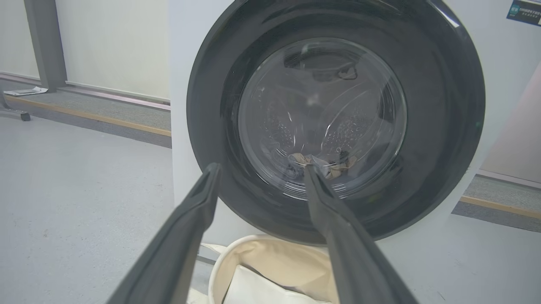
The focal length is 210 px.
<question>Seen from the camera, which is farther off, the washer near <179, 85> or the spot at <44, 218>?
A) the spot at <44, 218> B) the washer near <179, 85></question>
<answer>A</answer>
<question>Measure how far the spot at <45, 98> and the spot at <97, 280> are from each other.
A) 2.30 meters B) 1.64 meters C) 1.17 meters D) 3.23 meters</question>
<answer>B</answer>
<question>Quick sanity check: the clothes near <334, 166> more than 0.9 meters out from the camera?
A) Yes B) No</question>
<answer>B</answer>
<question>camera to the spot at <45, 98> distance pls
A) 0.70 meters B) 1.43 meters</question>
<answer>B</answer>
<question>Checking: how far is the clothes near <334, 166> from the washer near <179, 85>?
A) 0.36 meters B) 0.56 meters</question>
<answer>A</answer>
